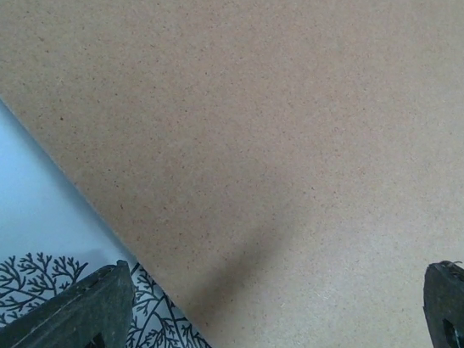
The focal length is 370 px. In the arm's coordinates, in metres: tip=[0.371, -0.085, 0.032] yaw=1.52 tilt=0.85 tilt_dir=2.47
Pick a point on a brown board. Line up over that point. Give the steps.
Brown board: at (316, 114)
Going straight down, the gripper lands at: (234, 276)
Gap right in the image ~ 0.032 m
Gap up in the image ~ 0.058 m
Image right, in the arm's axes = (cos(yaw), sin(yaw)) = (cos(1.52), sin(1.52)) = (0.051, 0.999)
Image up, in the arm's axes = (-sin(yaw), cos(yaw)) = (-0.999, 0.051)
Move = gap right * image right + gap up * image up = 0.032 * (0.051, 0.999) + 0.058 * (-0.999, 0.051) = (-0.056, 0.035) m
Goal = tip + move = (0.371, -0.085) + (-0.056, 0.035) = (0.315, -0.050) m
Distance to move = sqrt((-0.056)**2 + 0.035**2) = 0.066 m
Lined up already (within 0.02 m)? 0.066 >= 0.02, so no
